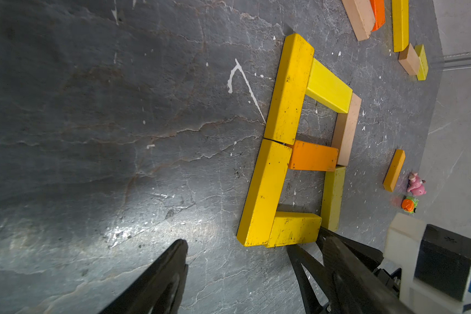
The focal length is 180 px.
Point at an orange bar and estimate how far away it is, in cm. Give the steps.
Pixel: (312, 157)
Opposite edges: (310, 170), (315, 144)
Size in the image = sqrt((315 - 310)^2 + (170 - 144)^2) = 26 px
Physical size ≈ 2.8 cm
Depth = focal length * physical size / size in the image = 180 * 2.8 / 26 = 19.4 cm
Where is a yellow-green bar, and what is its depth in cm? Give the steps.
Pixel: (327, 89)
Opposite edges: (320, 102), (336, 76)
Size in the image = sqrt((336 - 320)^2 + (102 - 76)^2) = 31 px
Physical size ≈ 3.4 cm
Depth = focal length * physical size / size in the image = 180 * 3.4 / 31 = 19.7 cm
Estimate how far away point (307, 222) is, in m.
0.214
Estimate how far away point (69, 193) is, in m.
0.097
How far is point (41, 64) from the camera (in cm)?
8.5
